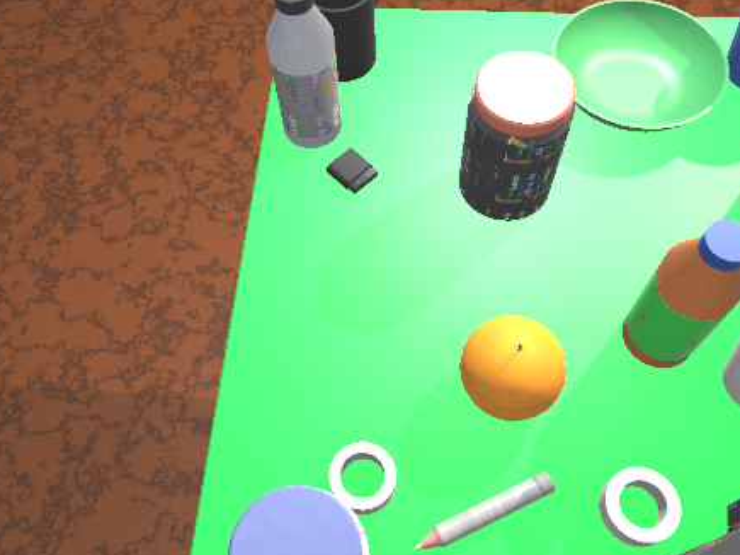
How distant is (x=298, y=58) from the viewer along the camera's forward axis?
0.594m

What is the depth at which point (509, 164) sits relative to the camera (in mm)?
576

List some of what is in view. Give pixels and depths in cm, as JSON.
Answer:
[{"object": "bottle", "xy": [303, 65], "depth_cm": 60.0}]

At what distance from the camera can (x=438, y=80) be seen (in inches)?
28.65

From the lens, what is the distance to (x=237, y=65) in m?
1.587

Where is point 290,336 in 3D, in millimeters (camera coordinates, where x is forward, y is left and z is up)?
(609, 64, -47)

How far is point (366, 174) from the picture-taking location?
0.668 meters

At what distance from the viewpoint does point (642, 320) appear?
21.94 inches

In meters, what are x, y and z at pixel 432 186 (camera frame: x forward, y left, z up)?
(0.672, -0.055, 0.080)

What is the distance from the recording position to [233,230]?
55.11 inches

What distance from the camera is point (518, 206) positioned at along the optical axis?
2.058ft
